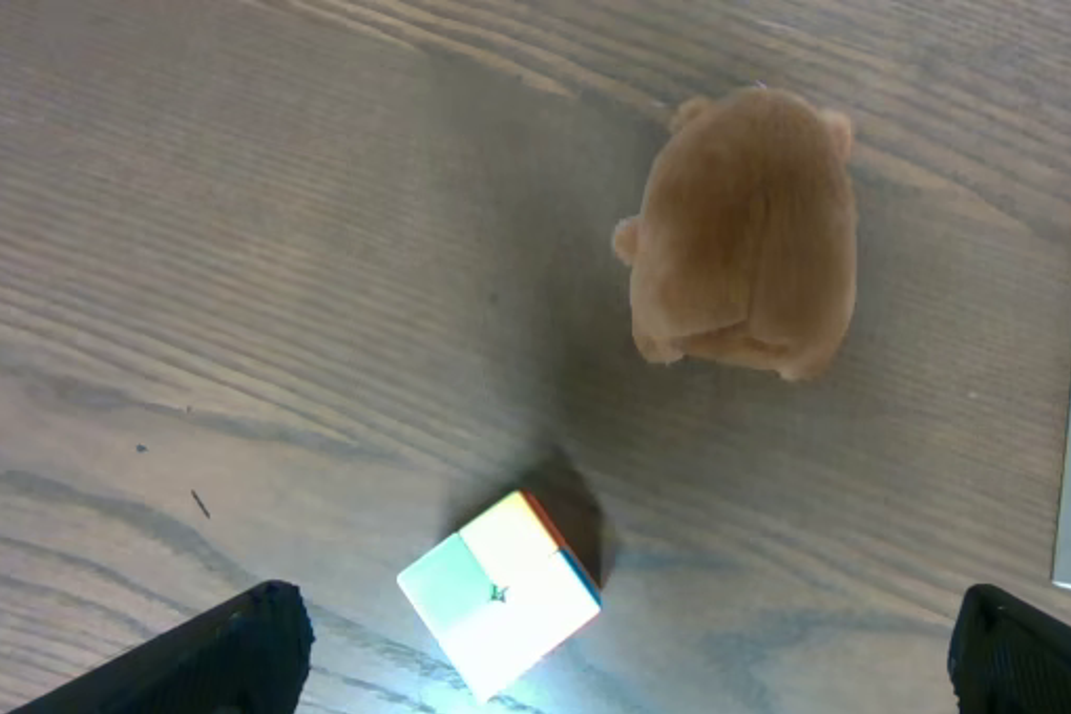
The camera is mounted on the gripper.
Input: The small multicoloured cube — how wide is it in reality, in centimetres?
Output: 5.1 cm
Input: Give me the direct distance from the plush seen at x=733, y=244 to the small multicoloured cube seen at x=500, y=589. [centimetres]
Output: 13.7 cm
